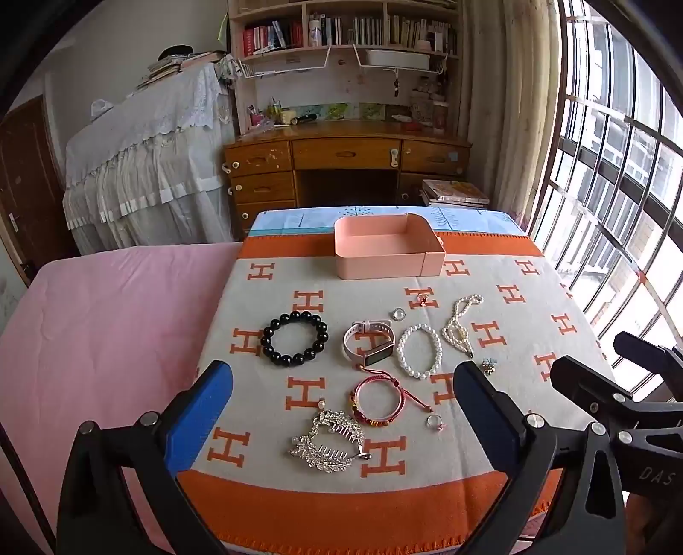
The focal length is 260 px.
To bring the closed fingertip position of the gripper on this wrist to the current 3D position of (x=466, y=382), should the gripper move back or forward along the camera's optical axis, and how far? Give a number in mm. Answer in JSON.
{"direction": "back", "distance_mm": 39}

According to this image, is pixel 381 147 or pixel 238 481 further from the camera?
pixel 381 147

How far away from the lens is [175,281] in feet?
2.083

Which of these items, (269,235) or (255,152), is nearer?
(269,235)

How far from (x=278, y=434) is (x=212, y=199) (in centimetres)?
129.4

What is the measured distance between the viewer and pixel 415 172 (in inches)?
43.76

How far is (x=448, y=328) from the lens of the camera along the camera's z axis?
0.348m

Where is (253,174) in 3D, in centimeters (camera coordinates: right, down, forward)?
(-42.2, -56.0, 115.4)

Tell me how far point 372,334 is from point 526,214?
30.93 inches

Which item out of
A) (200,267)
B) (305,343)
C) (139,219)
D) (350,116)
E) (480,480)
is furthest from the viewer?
(350,116)

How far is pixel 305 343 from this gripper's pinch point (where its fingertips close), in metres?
0.221

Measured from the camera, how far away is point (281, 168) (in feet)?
3.720

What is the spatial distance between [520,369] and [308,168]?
3.797 ft

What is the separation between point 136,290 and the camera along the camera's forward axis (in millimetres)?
612

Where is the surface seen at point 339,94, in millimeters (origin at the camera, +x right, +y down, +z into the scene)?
(-2, -1183, 1284)

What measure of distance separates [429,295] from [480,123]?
3.458 feet

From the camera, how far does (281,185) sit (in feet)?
3.926

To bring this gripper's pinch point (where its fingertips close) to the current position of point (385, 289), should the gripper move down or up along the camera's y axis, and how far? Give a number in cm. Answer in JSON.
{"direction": "up", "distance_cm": 3.4}

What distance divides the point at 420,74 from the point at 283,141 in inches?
37.81

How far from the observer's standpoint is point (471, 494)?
187 millimetres

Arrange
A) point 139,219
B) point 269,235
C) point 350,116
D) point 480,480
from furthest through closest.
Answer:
1. point 350,116
2. point 139,219
3. point 269,235
4. point 480,480

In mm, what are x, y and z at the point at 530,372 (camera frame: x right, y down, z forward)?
(265, 117, 281)

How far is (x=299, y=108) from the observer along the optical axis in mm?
1337

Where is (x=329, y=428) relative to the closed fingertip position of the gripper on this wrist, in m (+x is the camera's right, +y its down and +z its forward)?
(-0.011, 0.118, 0.129)

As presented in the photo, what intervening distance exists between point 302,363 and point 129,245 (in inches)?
64.33

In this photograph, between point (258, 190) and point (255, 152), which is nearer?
point (255, 152)

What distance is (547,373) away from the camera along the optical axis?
27.5cm
